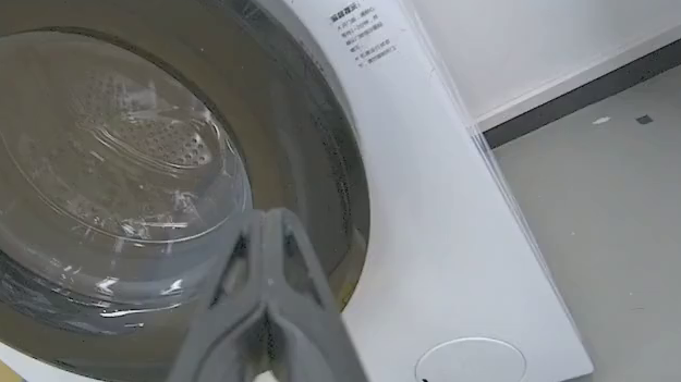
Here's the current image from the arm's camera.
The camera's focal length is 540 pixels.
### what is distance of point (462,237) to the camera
Around 19.8 inches.

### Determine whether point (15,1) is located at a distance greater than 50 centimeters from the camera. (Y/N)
N

